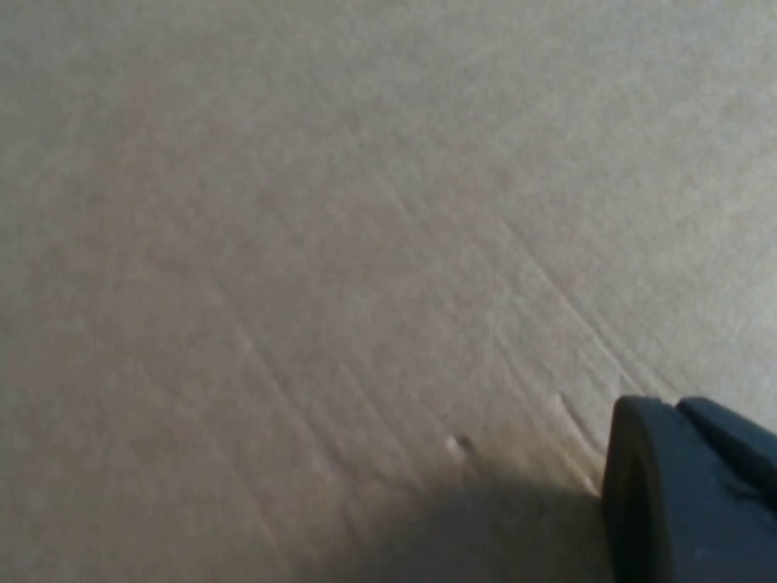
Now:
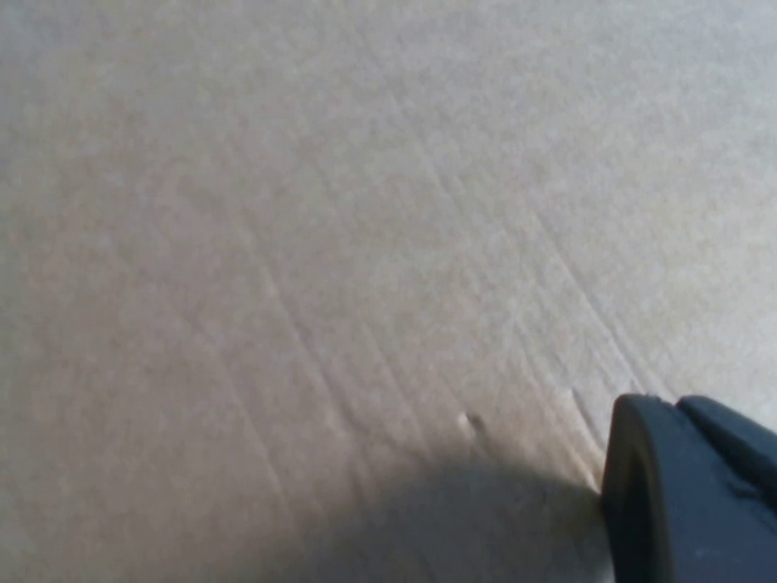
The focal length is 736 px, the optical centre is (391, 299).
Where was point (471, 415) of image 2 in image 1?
[459, 437]
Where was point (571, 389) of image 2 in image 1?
[559, 394]
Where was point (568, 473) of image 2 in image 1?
[564, 479]
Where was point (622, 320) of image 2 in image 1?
[605, 315]
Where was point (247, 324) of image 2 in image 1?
[225, 383]
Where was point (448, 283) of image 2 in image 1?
[422, 307]
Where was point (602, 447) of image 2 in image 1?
[597, 449]
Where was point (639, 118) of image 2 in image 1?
[601, 104]
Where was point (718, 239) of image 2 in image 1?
[698, 215]
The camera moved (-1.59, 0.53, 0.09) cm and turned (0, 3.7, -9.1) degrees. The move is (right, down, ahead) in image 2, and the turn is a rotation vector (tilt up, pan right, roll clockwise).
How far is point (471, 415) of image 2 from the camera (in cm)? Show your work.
In image 1: (459, 437)
Lens distortion: small
Without the rotation = (459, 437) rotated by (0, -3.7, 9.1) degrees = (389, 442)
Shift in x = 389 - 471 = -82 px
Pixels from centre = 389 - 391 = -2 px
Depth = (focal length · move right - pixels from centre · move ahead) / shift = (736 · (-1.59) - (-2) · 0.09) / (-82) = (-1170.24 - (-0.18)) / (-82) = -1170.06 / (-82) = 14.3 cm
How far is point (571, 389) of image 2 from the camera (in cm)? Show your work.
In image 1: (559, 394)
Lens distortion: small
Without the rotation = (559, 394) rotated by (0, -3.7, 9.1) degrees = (493, 414)
Shift in x = 493 - 571 = -78 px
Pixels from centre = 493 - 391 = 102 px
Depth = (focal length · move right - pixels from centre · move ahead) / shift = (736 · (-1.59) - 102 · 0.09) / (-78) = (-1170.24 - 9.18) / (-78) = -1179.42 / (-78) = 15.1 cm
